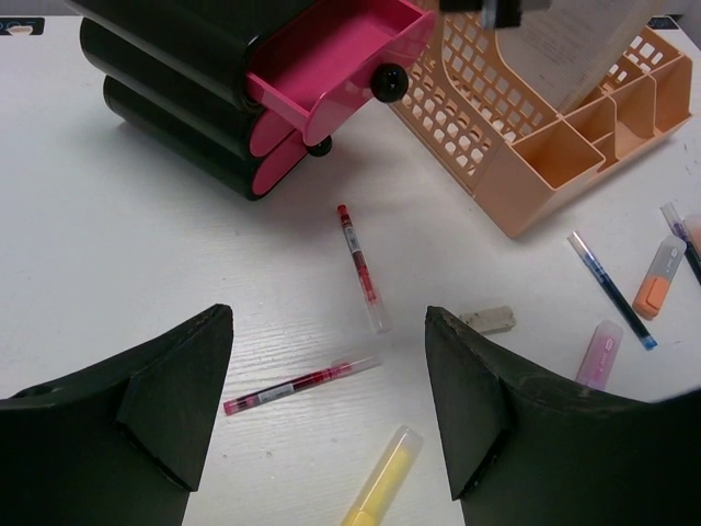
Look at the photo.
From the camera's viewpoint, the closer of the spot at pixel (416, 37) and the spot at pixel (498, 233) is the spot at pixel (416, 37).
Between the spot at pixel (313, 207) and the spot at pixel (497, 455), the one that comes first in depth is the spot at pixel (497, 455).
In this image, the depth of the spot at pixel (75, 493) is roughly 0.07 meters.
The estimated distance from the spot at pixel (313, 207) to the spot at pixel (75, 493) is 0.40 meters.
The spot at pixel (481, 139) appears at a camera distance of 0.44 meters.
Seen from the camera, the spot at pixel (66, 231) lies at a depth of 0.41 meters.
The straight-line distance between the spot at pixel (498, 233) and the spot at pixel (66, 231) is 0.44 meters.
